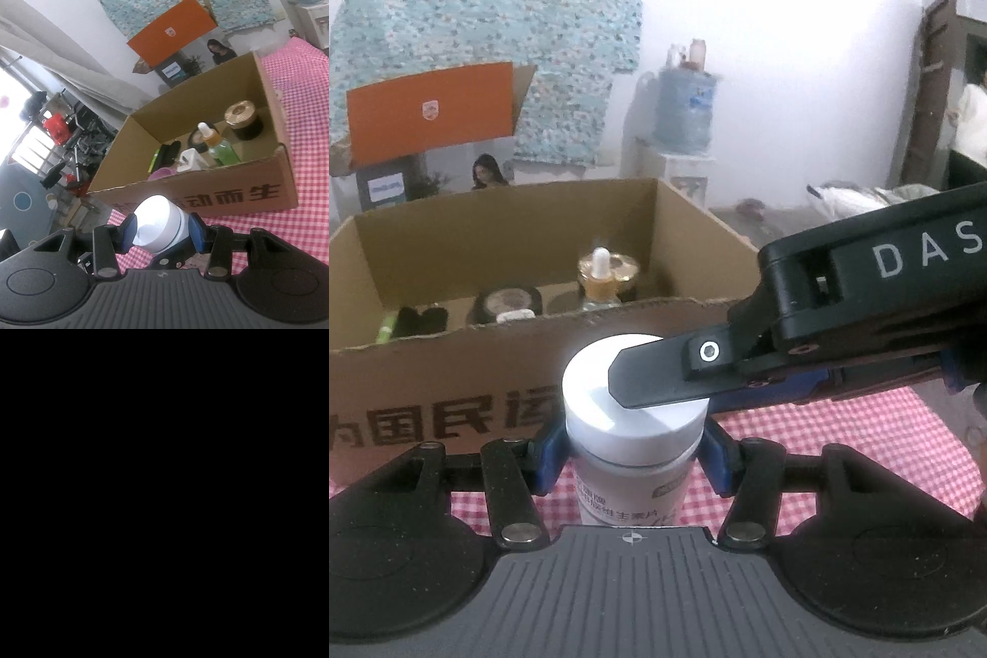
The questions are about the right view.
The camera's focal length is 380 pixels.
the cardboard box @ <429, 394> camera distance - 6.2 inches
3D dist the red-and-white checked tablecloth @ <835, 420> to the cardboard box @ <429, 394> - 11.1 inches
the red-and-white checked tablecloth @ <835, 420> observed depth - 10.9 inches
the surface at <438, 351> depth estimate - 5.8 inches
